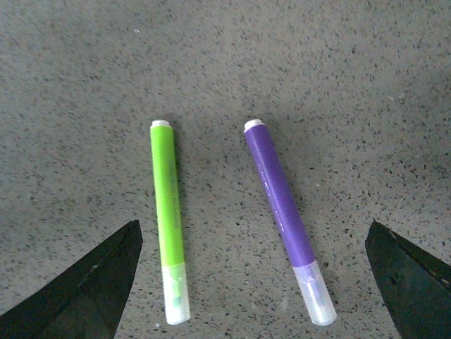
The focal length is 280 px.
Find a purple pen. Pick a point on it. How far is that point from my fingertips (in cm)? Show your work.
Where the fingertips would meet: at (249, 233), depth ≈ 10.2 cm
Purple pen: at (317, 298), depth ≈ 16.3 cm
Ahead = object depth - fingertip depth = 16.3 - 10.2 = 6.1 cm
Right of the fingertips ≈ 4.5 cm
Down from the fingertips ≈ 5.1 cm
Straight-line distance = √(ahead² + right² + down²) = √(6.1² + 4.5² + 5.1²) = 9.1 cm
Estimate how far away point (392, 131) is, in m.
0.182
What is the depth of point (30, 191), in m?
0.206
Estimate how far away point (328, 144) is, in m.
0.186
